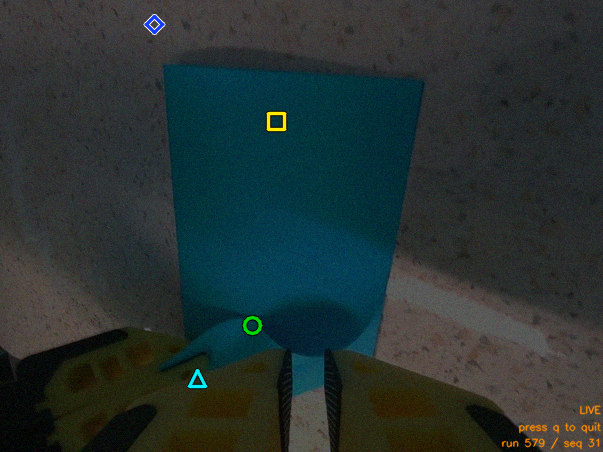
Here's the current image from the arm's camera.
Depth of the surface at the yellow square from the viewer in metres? Around 0.125 metres
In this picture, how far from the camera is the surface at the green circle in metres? Around 0.159 metres
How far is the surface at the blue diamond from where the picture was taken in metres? Around 0.139 metres
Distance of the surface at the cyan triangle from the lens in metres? Around 0.072 metres
